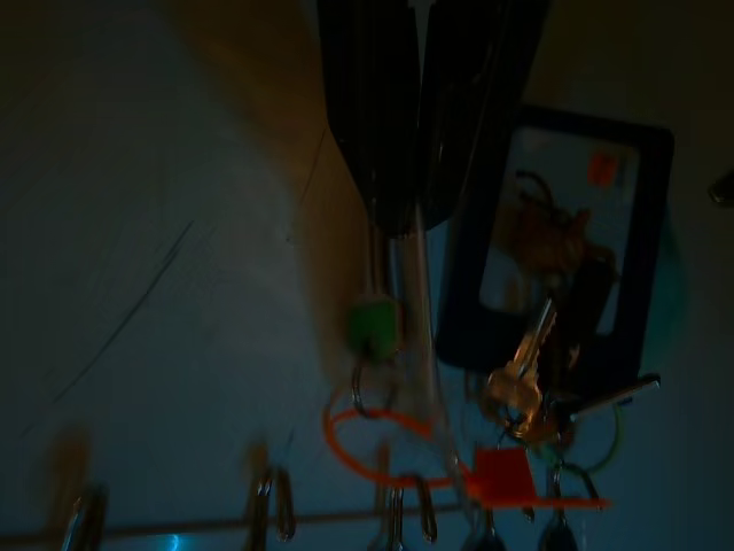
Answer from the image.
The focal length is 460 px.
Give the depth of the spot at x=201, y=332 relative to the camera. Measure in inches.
5.1
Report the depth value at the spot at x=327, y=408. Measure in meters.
0.136
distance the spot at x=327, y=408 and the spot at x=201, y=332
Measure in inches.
1.7
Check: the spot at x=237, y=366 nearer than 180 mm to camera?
Yes
